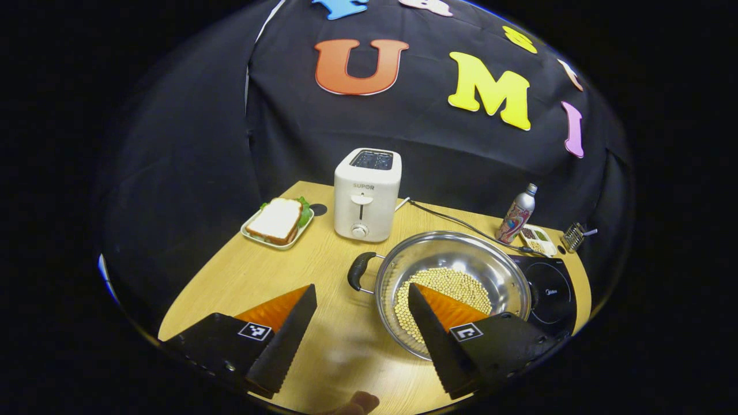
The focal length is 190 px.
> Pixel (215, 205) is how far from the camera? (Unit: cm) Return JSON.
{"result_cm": 47.7}
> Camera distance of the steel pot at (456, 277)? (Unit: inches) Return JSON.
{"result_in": 11.8}
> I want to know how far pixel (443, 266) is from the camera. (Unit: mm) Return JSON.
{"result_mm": 319}
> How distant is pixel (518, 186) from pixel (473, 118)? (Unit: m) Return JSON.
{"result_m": 0.365}
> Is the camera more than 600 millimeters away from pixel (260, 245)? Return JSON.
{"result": false}
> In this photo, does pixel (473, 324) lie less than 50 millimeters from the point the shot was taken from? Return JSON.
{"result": false}
